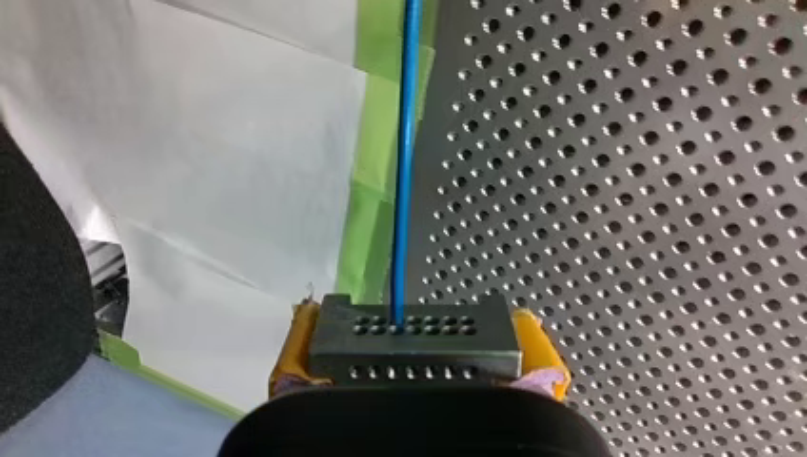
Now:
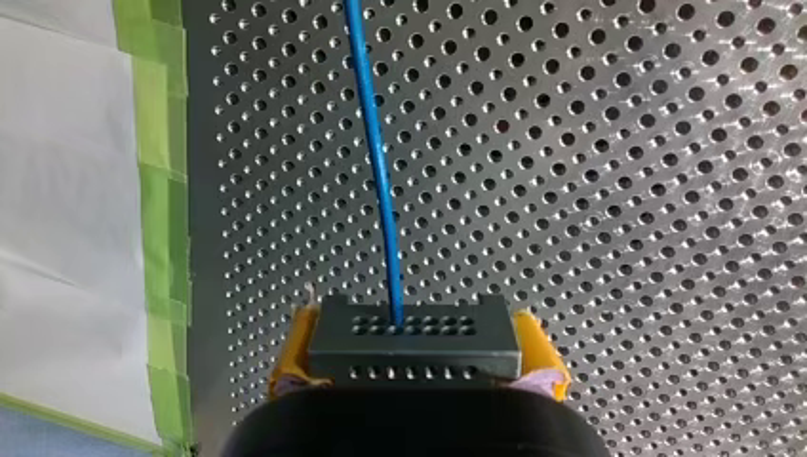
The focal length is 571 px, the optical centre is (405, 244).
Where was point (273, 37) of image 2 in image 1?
[535, 62]
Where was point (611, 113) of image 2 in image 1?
out of view
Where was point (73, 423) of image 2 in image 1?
[230, 412]
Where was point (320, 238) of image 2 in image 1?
[538, 277]
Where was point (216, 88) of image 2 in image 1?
[454, 113]
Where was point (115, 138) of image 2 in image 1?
[330, 153]
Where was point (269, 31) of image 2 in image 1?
[532, 56]
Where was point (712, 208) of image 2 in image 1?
out of view
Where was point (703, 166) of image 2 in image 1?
out of view
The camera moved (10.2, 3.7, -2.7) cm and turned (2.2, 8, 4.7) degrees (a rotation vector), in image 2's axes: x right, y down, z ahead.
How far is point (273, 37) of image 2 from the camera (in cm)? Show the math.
Same point in image 1: (535, 62)
Lens distortion: small
Without the rotation = (535, 62) rotated by (-2.2, -8, -4.7) degrees = (438, 83)
Disparity in x = 438 - 273 = 165 px
Pixels from centre = 438 - 405 = 33 px
Depth = (focal length * move right - pixels from centre * move ahead) / disparity = (571 * 10.2 - 33 * (-2.7)) / 165 = (5824.2 - (-89.1)) / 165 = 5913.3 / 165 = 35.8 cm
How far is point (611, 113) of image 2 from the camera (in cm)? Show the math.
Same point in image 1: out of view, so can't triangulate
Depth: about 33.9 cm
